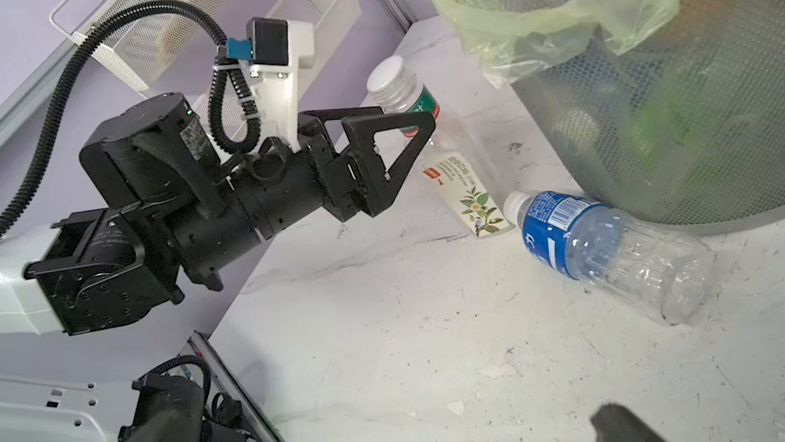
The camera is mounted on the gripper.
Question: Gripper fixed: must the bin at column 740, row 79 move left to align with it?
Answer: Yes.

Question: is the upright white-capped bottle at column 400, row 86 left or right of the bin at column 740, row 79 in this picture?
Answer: Left.

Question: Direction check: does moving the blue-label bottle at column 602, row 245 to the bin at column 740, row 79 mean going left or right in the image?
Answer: Right.

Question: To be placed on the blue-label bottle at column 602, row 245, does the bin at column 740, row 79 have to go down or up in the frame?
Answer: Down.

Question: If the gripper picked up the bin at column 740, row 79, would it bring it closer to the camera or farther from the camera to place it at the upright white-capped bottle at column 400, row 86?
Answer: Farther.

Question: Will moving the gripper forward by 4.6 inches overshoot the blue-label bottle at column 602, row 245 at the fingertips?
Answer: No.

